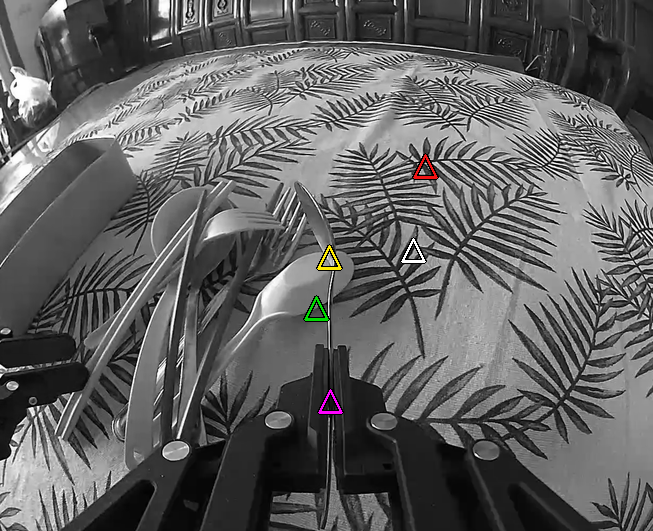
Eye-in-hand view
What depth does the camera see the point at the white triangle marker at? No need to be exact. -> 0.19 meters
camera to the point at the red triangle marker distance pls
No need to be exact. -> 0.24 meters
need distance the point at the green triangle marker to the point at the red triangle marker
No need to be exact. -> 0.15 meters
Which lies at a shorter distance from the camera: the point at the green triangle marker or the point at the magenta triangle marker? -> the point at the magenta triangle marker
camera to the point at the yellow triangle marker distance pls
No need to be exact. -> 0.17 meters
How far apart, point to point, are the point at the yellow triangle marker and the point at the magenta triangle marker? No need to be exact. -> 0.09 meters
